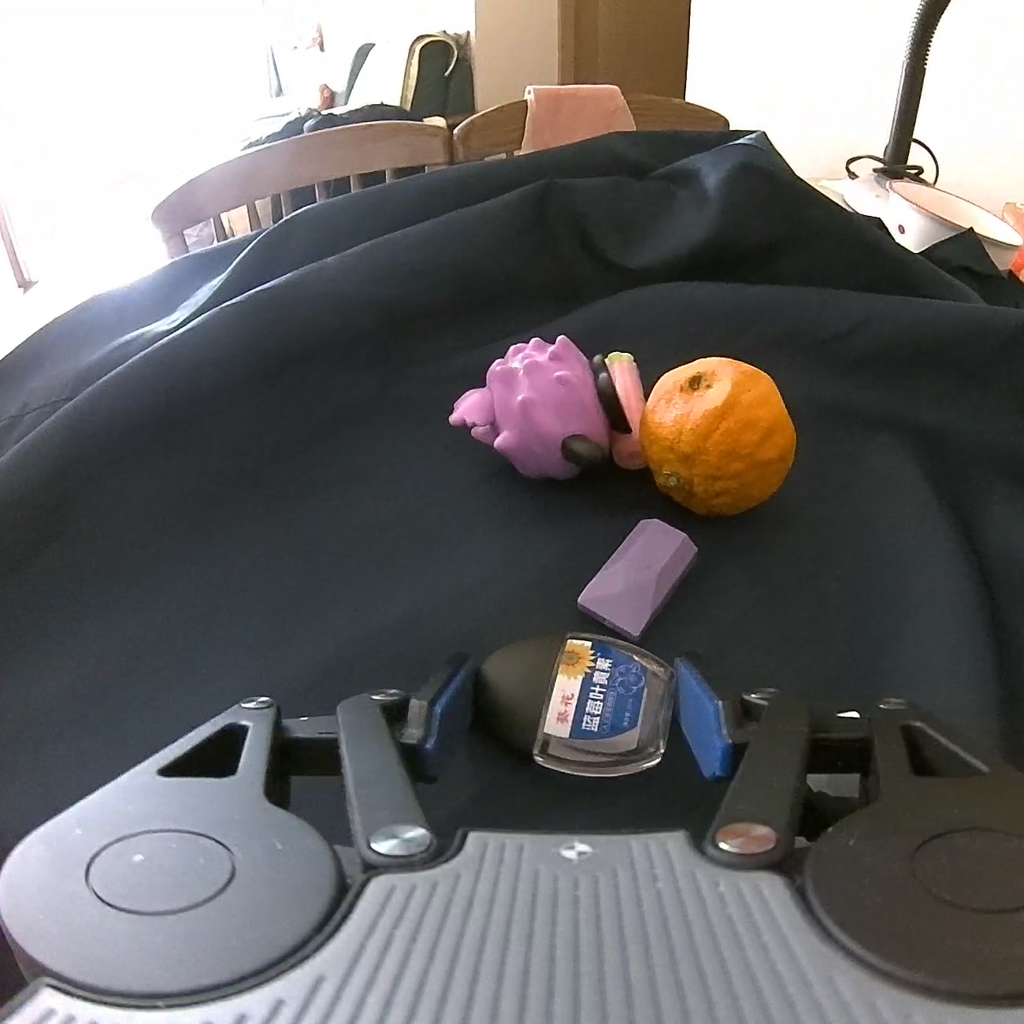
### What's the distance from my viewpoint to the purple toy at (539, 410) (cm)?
That's 19.1 cm.

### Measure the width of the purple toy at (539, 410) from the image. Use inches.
My estimate is 2.0 in.

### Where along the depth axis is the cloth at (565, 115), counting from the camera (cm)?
It's about 70.5 cm away.

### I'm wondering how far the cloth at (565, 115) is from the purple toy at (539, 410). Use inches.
My estimate is 29.8 in.

